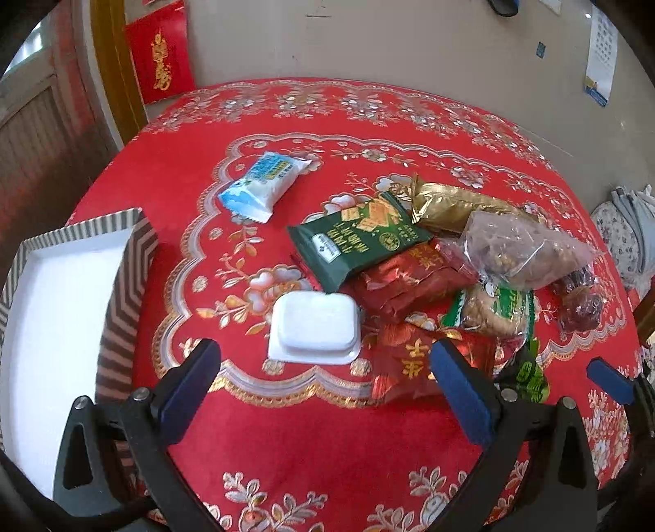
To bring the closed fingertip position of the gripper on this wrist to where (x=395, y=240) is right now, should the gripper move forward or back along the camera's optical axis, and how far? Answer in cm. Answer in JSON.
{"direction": "forward", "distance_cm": 2.9}

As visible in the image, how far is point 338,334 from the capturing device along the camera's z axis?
0.127 meters

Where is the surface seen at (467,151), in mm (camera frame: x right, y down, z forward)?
(206, -171, 290)

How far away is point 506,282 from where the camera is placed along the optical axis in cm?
14.0

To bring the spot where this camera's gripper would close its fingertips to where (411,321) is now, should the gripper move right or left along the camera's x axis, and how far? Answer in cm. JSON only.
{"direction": "right", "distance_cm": 5.6}

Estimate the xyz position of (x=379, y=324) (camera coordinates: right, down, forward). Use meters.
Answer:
(0.032, 0.032, 0.143)

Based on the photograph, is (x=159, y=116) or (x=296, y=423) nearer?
(x=296, y=423)

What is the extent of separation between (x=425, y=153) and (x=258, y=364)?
289 millimetres

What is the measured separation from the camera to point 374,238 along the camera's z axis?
0.519 ft

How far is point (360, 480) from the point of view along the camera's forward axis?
99mm

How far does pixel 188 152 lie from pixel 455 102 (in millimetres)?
573

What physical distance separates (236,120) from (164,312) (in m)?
0.282

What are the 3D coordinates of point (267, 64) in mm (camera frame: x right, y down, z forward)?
(-122, -445, 397)

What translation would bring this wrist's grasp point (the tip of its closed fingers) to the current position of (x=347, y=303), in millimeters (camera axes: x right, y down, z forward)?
(13, -17, 5)

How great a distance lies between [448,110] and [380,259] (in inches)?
17.58

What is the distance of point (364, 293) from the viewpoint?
0.146 metres

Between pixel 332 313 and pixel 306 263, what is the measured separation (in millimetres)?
35

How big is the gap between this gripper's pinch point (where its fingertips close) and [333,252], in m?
0.050

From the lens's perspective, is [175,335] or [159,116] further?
[159,116]

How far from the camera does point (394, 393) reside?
11.1cm

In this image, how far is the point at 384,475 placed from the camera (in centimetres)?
10.1

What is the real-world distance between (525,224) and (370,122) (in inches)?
10.08

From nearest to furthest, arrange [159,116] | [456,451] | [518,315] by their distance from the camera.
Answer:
1. [456,451]
2. [518,315]
3. [159,116]

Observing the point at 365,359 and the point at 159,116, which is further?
the point at 159,116

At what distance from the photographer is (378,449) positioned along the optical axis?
0.109 metres

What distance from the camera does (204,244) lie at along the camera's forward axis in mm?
174

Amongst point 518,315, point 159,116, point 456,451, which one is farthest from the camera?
point 159,116
